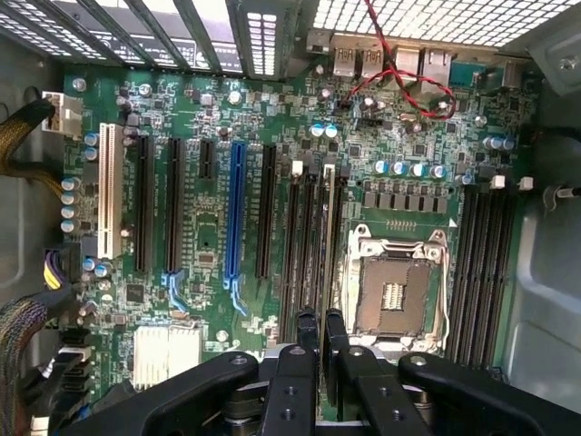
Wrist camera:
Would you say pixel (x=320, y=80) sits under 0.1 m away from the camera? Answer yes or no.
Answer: no
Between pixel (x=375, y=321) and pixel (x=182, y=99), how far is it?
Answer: 0.205 m
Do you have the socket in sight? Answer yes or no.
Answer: yes
